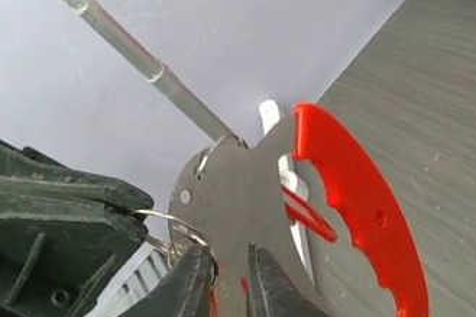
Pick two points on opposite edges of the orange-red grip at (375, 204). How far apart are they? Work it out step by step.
Real size ≈ 2.0 cm
Edge pixels: (346, 223), (393, 194)
Size in pixels = √((393 - 346)² + (223 - 194)²) = 55 px
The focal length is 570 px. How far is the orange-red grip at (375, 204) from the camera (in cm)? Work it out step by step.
Distance from the camera = focal length × real size / size in pixels = 570 × 2.0 / 55 = 20.7 cm
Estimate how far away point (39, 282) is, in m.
0.204
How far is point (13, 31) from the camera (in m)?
0.690
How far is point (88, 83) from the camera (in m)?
0.751
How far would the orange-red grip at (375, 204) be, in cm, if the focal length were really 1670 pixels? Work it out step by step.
Distance from the camera = focal length × real size / size in pixels = 1670 × 2.0 / 55 = 60.7 cm
